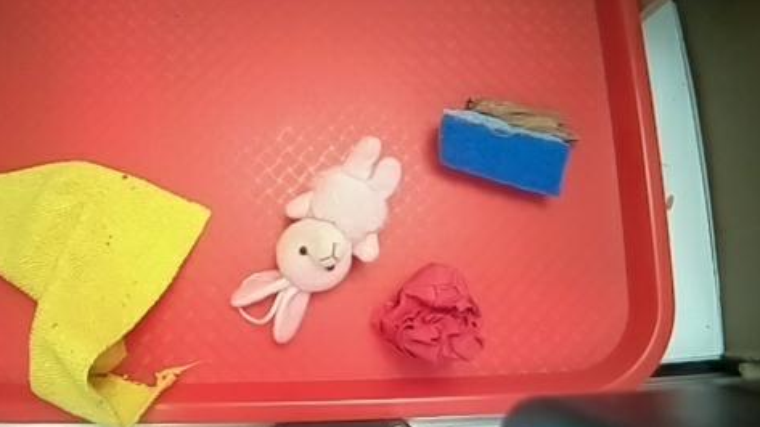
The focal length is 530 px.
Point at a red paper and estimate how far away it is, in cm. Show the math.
Pixel: (429, 315)
Edges: (403, 286), (474, 357)
Apparent size = √((474 − 403)² + (357 − 286)²) = 100 px
Real size ≈ 4.7 cm
Distance = focal length × real size / apparent size = 530 × 4.7 / 100 = 24.9 cm
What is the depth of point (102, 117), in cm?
29.1
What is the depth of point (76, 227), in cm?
26.6
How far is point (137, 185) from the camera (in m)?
0.28
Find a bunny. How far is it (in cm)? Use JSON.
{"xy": [323, 238], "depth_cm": 25.1}
